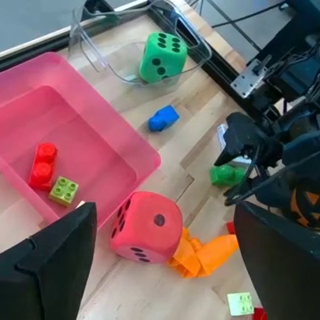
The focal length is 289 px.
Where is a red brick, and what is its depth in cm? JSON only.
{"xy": [43, 166], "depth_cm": 40.1}
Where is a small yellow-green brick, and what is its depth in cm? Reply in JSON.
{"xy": [65, 188], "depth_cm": 41.5}
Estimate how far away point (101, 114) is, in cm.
47.7
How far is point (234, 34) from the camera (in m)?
2.190
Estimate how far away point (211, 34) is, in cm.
79.9
